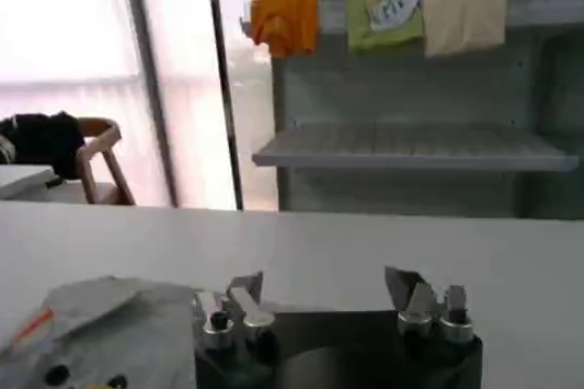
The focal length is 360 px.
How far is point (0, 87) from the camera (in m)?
1.958
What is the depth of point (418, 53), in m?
1.255
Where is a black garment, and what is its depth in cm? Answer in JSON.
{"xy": [30, 138], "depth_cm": 160.1}
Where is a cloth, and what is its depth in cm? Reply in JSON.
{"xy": [285, 14], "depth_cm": 93.3}
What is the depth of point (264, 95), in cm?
162.0
